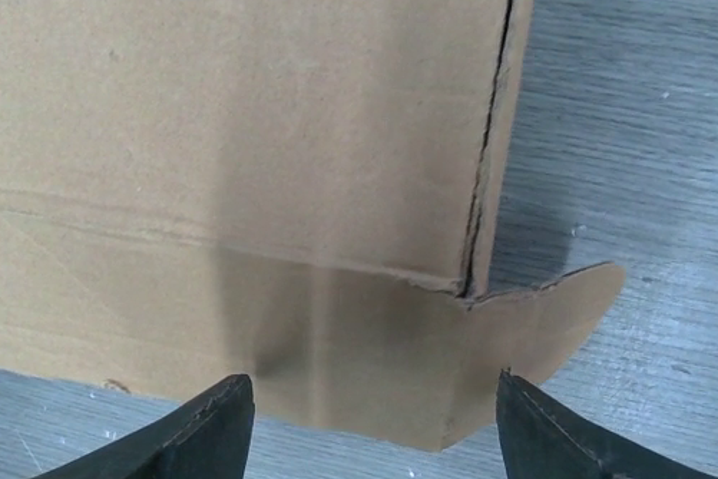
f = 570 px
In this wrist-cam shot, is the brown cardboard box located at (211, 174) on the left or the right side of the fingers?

Left.

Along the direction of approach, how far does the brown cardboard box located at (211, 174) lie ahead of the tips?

~24 millimetres.

